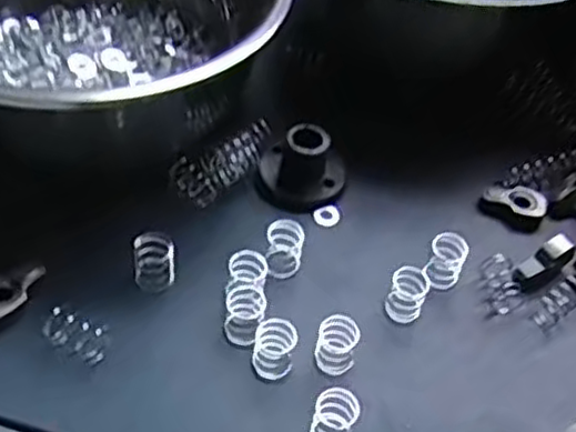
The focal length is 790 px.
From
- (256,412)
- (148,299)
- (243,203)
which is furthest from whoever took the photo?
(243,203)

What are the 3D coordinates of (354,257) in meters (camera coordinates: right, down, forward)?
(0.030, 0.018, 0.356)

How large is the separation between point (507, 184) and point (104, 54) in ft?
0.707

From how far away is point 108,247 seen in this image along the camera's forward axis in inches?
13.95

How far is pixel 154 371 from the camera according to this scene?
31.1 cm

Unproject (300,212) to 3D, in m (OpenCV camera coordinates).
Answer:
(0.006, -0.002, 0.364)

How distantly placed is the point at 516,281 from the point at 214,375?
13.6cm

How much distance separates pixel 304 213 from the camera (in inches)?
14.36

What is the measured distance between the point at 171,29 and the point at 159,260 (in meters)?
0.159

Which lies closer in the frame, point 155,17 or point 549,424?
point 549,424

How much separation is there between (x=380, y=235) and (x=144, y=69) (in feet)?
0.493

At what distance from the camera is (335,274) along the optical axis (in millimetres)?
347

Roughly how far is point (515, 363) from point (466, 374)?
2.2cm

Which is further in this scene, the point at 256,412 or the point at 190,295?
the point at 190,295

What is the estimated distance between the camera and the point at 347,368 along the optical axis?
12.39 inches

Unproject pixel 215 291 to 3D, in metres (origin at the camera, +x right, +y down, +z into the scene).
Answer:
(-0.030, 0.031, 0.335)

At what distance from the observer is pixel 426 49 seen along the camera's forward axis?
0.434 m

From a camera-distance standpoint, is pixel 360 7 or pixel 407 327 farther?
pixel 360 7

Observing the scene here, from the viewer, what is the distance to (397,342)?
327 mm

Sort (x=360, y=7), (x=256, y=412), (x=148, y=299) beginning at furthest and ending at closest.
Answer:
(x=360, y=7) > (x=148, y=299) > (x=256, y=412)

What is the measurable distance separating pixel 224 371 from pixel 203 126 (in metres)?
0.118

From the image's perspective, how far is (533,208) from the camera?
0.372 metres

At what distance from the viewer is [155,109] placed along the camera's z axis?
353 millimetres
